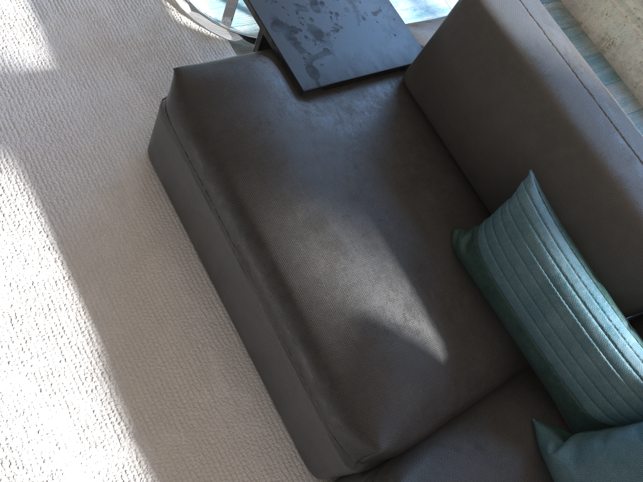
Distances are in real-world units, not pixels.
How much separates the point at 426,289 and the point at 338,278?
199 millimetres

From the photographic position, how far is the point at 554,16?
254 cm

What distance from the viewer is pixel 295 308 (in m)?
1.14

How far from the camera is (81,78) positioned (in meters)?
1.58

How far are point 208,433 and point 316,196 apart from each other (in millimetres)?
607

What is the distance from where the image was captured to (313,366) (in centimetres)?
113

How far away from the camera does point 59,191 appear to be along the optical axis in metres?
1.42

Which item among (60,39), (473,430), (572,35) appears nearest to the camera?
(473,430)

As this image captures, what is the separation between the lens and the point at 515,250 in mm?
1138

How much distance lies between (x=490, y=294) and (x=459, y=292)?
0.22ft

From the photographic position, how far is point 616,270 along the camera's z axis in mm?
1139

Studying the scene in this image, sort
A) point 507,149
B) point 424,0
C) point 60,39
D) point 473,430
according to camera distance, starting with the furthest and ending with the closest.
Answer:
point 424,0
point 60,39
point 507,149
point 473,430

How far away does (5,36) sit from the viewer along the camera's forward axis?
1553 millimetres

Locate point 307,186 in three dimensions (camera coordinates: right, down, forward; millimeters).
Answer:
(-31, -119, 1216)

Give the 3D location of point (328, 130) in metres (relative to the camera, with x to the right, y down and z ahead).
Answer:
(0.02, -0.26, 1.31)

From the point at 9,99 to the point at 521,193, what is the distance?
4.30 feet

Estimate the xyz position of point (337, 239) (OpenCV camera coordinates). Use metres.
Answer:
(0.03, 0.00, 1.18)

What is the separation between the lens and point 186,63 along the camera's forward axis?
173 centimetres

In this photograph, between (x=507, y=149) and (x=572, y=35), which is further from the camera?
(x=572, y=35)

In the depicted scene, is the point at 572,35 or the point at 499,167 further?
the point at 572,35

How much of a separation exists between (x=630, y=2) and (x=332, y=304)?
2.12 metres

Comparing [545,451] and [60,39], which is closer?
[545,451]

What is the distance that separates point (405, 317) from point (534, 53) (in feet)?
2.06
